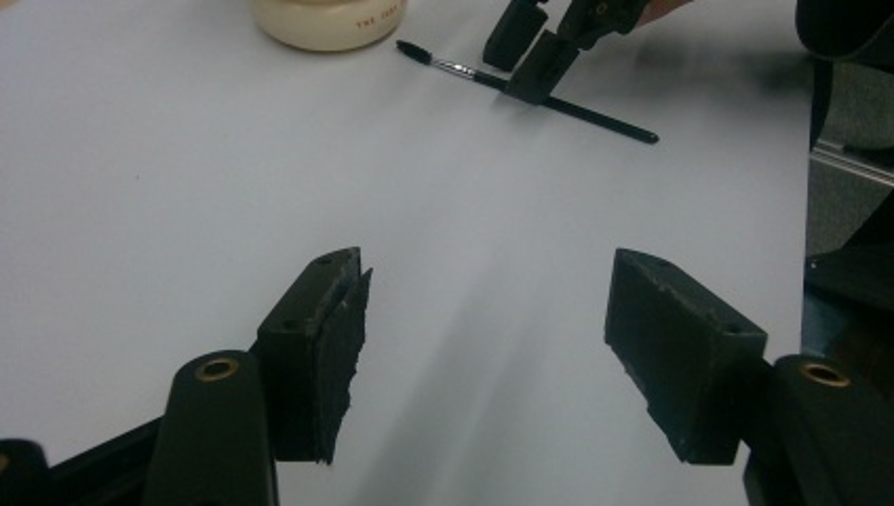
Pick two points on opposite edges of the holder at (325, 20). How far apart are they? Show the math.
Physical size ≈ 8.5 cm
Edges: (258, 26), (397, 26)
Size in pixels = 397 - 258 = 139 px
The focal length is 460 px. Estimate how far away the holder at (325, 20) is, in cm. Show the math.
Depth = focal length * physical size / size in pixels = 460 * 8.5 / 139 = 28.1 cm
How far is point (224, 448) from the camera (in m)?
0.052
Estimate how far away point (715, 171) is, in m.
0.248
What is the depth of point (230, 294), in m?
0.196
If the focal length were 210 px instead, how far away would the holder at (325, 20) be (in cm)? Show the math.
Depth = focal length * physical size / size in pixels = 210 * 8.5 / 139 = 12.8 cm
